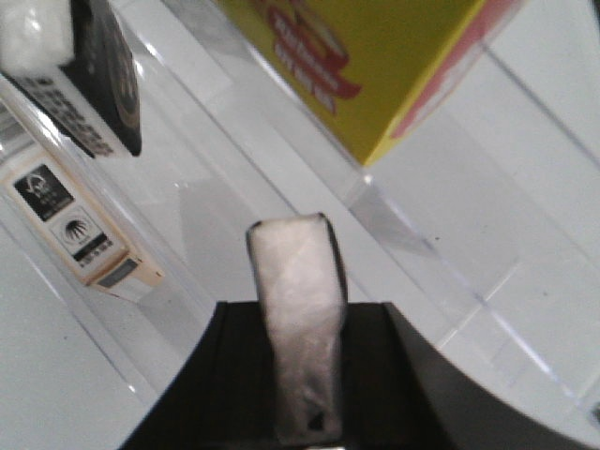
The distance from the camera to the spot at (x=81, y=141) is 20 cm.
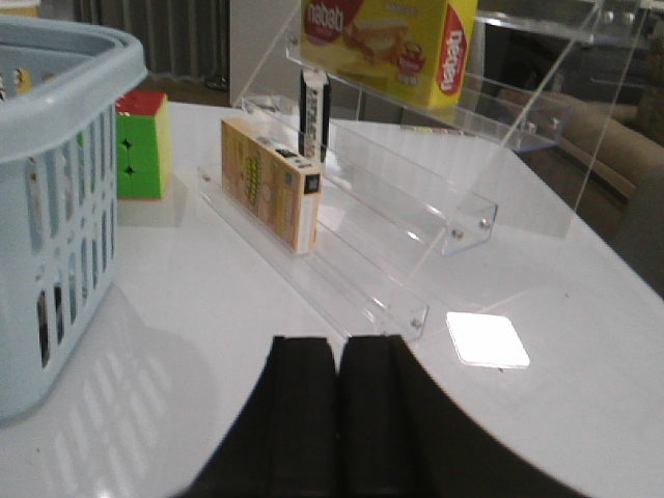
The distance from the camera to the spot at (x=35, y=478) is 27 cm.
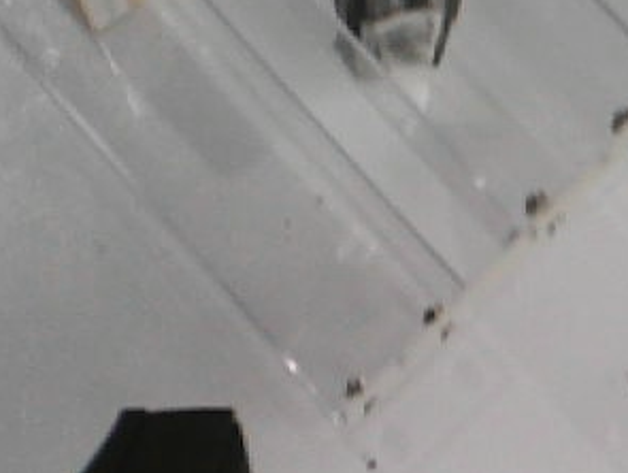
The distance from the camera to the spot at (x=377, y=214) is 34 cm.
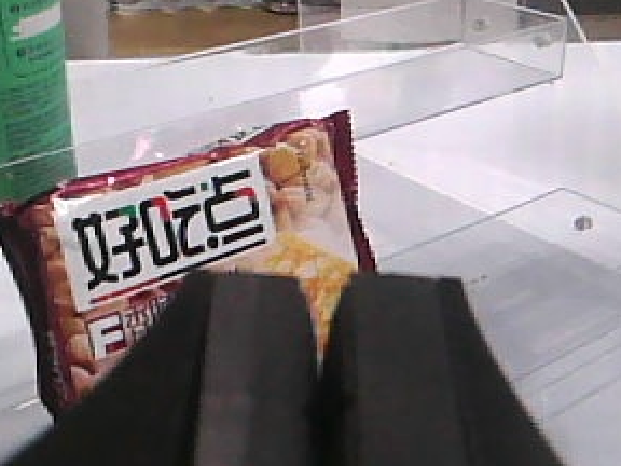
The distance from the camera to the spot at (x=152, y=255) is 36 cm.
